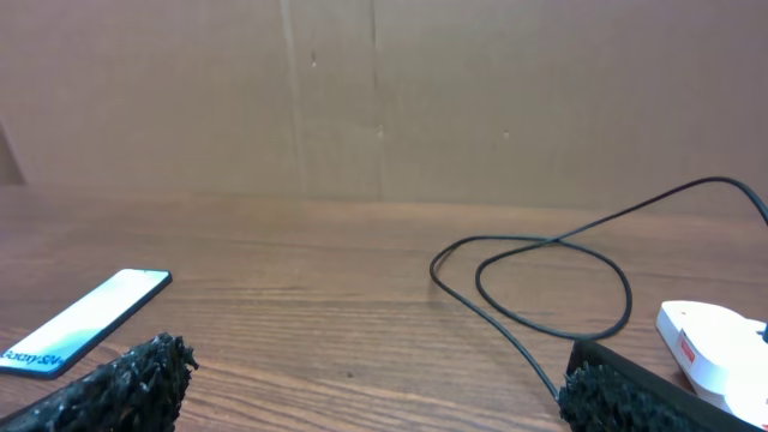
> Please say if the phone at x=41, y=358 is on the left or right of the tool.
Left!
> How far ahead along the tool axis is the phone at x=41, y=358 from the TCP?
Estimated 19.2 cm.
